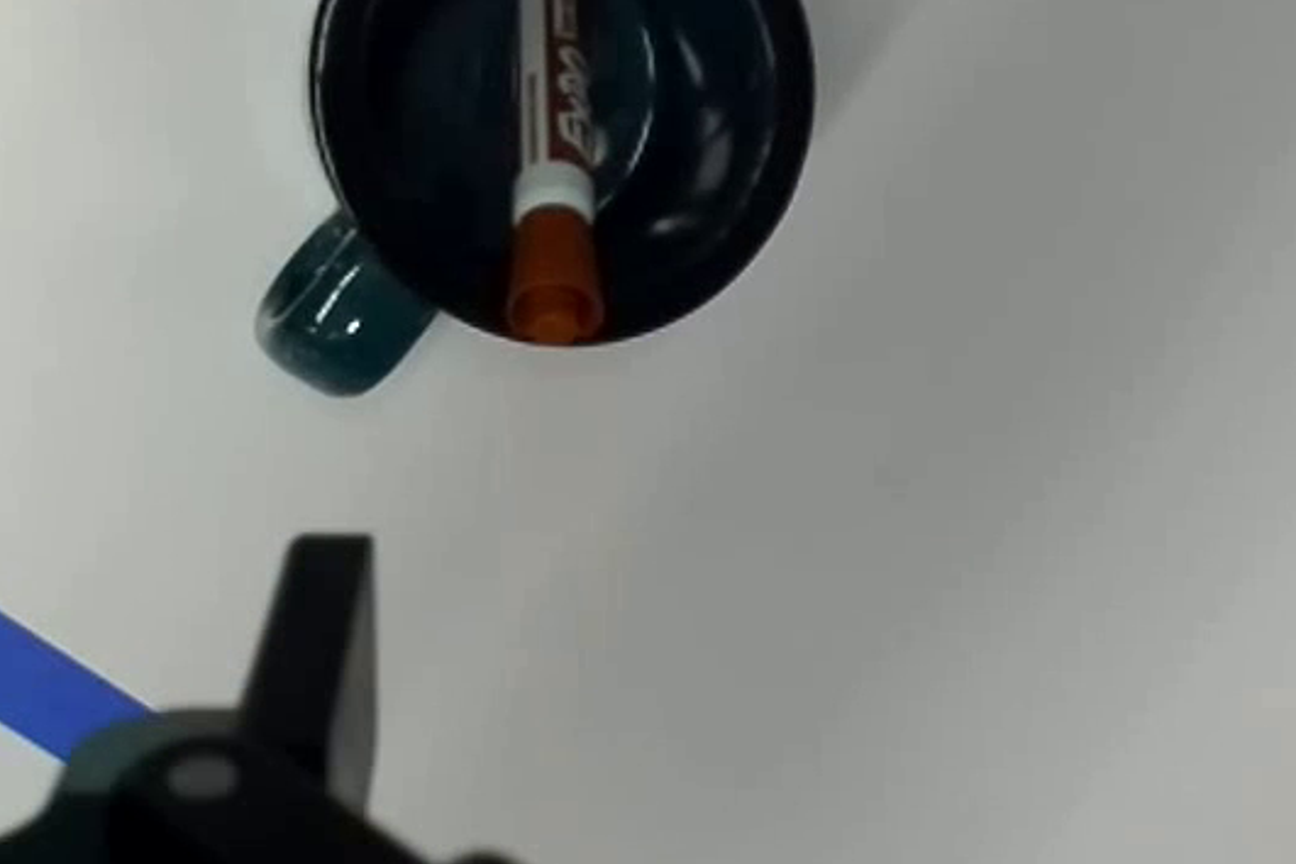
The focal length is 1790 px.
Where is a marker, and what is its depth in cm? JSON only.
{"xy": [550, 313], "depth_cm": 34.6}
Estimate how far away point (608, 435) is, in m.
0.466
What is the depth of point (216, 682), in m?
0.458
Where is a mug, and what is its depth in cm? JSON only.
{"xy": [701, 57], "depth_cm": 40.2}
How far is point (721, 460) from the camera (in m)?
0.473
